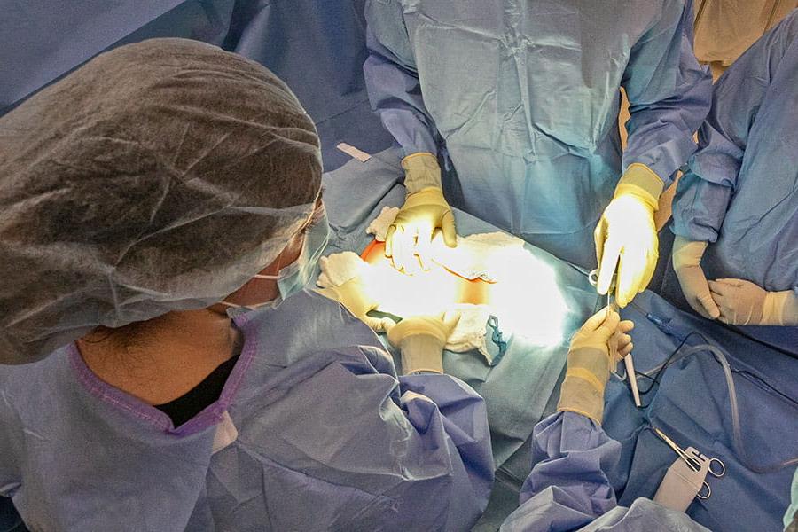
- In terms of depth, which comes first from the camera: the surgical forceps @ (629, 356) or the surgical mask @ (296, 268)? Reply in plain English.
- Of the surgical forceps @ (629, 356) and the surgical mask @ (296, 268), nearest the camera position is the surgical mask.
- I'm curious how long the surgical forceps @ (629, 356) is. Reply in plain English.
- In the real world, the longest dimension of the surgical forceps @ (629, 356) is about 0.20 metres.
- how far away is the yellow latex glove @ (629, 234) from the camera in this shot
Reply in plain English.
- Measured from the camera, the yellow latex glove @ (629, 234) is 1.34 metres away.
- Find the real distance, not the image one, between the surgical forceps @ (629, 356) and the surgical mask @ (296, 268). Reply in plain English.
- The vector from the surgical forceps @ (629, 356) to the surgical mask @ (296, 268) has a length of 0.54 metres.
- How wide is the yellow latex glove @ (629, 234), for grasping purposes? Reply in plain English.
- In reality, the yellow latex glove @ (629, 234) is 0.09 metres wide.
